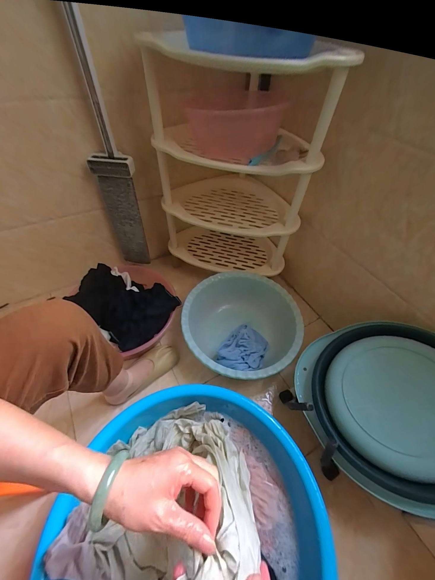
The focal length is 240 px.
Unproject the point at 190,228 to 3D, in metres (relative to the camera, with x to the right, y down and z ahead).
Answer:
(-0.116, -0.264, 1.015)

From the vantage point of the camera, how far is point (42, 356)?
307 millimetres

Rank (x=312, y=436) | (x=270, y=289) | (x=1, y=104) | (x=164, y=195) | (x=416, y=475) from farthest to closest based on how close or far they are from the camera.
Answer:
1. (x=270, y=289)
2. (x=164, y=195)
3. (x=312, y=436)
4. (x=1, y=104)
5. (x=416, y=475)

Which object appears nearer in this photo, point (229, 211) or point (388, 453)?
point (388, 453)

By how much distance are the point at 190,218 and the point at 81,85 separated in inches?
15.82

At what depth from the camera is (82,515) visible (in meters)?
0.403

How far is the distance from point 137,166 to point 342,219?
0.706 meters

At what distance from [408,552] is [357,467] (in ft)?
0.808

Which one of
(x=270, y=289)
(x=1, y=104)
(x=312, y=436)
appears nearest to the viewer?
(x=1, y=104)

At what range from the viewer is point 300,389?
61.3 cm

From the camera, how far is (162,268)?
3.329 feet

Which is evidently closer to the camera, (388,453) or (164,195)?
(388,453)

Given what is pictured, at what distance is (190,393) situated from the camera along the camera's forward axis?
559 millimetres

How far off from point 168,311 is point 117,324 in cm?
14.9

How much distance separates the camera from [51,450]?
0.800ft

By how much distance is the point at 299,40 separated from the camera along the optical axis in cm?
51.2

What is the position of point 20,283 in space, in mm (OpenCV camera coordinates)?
(-698, -23, 833)

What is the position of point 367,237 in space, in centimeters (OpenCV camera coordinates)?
(42.0, -14.9, 66.1)

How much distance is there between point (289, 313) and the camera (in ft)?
2.656

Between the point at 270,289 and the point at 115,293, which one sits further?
the point at 270,289

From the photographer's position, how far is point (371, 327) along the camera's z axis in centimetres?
59.1

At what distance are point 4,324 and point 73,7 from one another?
60.3cm

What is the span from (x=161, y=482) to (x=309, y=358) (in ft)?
1.668
